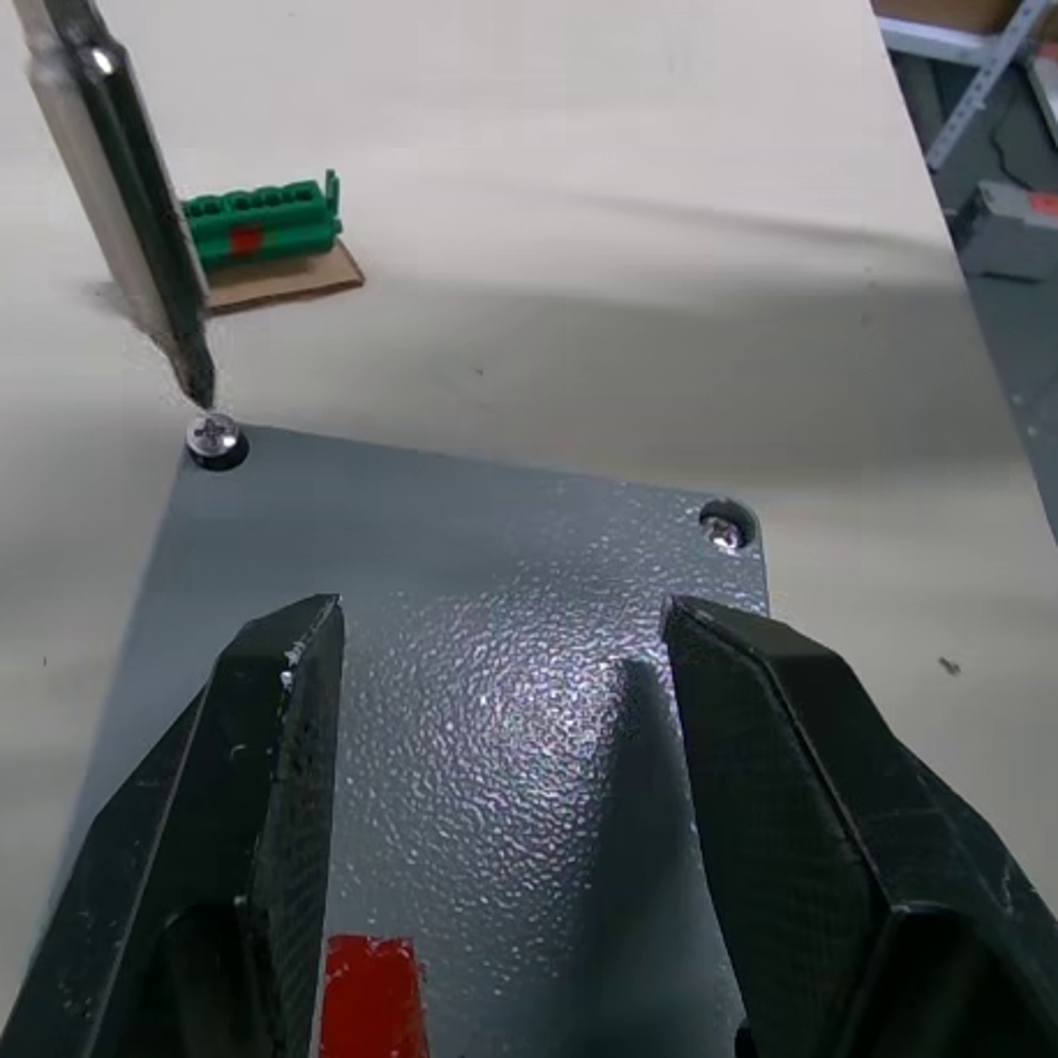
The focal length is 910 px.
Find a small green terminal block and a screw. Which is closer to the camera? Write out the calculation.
Small green terminal block: at (276, 220), depth ~ 20.1 cm
Screw: at (215, 440), depth ~ 11.4 cm
Comparison: 11.4 < 20.1
Closer: screw
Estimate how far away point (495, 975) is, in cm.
8.7
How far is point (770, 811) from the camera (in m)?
0.070
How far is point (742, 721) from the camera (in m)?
0.077
